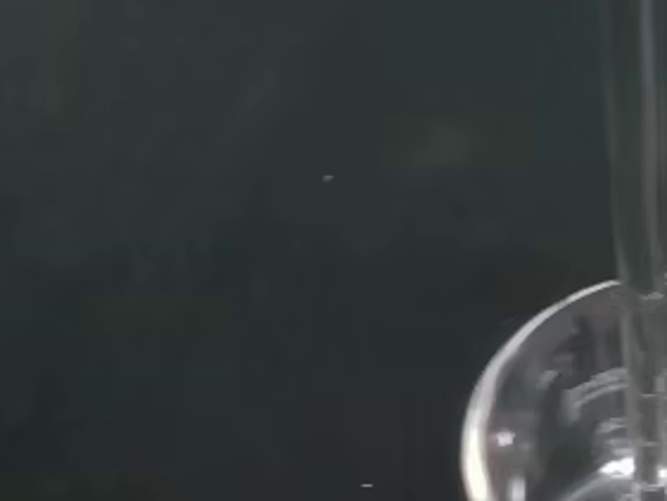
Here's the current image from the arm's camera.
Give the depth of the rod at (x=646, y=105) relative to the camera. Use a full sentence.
The rod at (x=646, y=105) is at a depth of 41.4 cm.
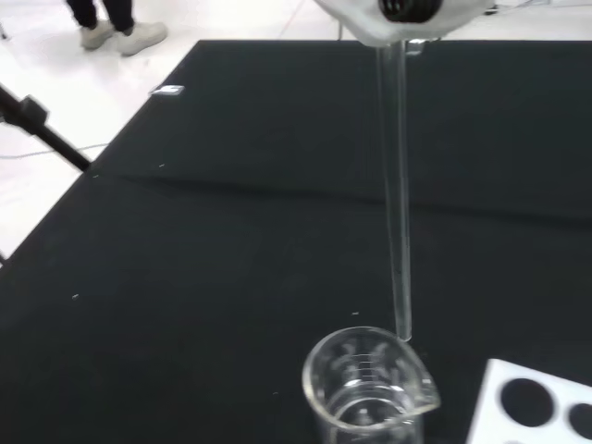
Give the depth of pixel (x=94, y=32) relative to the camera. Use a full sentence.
Pixel (x=94, y=32) is at a depth of 300.1 cm.
